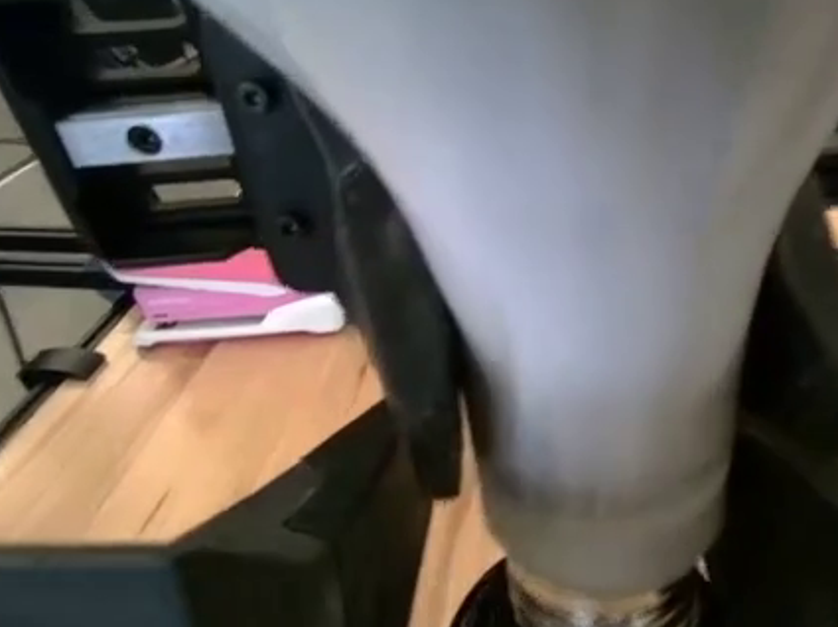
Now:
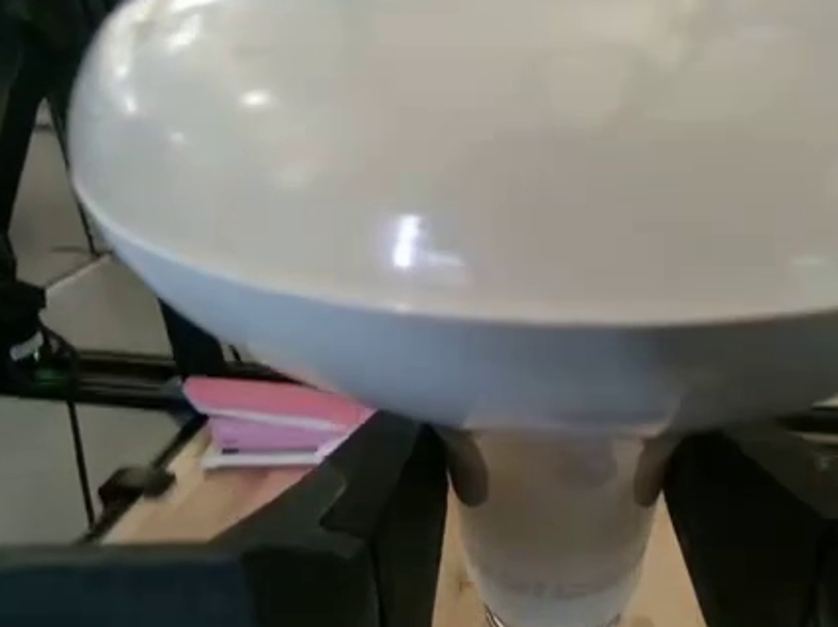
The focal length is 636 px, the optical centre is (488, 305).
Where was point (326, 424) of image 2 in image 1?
[274, 289]
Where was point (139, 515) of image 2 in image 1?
[62, 401]
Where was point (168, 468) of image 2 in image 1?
[97, 348]
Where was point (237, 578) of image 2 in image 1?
on the gripper
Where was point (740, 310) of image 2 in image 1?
out of view
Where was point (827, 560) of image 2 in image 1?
on the gripper
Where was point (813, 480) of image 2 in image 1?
on the gripper
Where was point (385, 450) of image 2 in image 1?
on the gripper
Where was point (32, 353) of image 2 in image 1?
out of view
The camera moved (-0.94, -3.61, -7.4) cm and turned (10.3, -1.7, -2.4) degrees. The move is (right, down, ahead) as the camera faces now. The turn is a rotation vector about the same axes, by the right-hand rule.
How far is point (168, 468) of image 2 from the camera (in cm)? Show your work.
Same point in image 1: (97, 348)
Lens distortion: small
Corrected for the turn = (97, 348) rotated by (-10.3, 1.7, 2.4) degrees = (109, 447)
Shift in x = 109 − 168 = -59 px
Pixels from centre = 109 − 488 = -379 px
Depth = (focal length × move right − pixels from centre × move ahead) ÷ shift = (636 × (-0.94) − (-379) × (-7.4)) ÷ (-59) = (-597.84 − 2804.6) ÷ (-59) = -3402.44 ÷ (-59) = 57.7 cm
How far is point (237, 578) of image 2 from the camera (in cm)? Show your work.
Same point in image 1: it moves with the camera, so can't triangulate
Estimated depth ≈ 3.6 cm
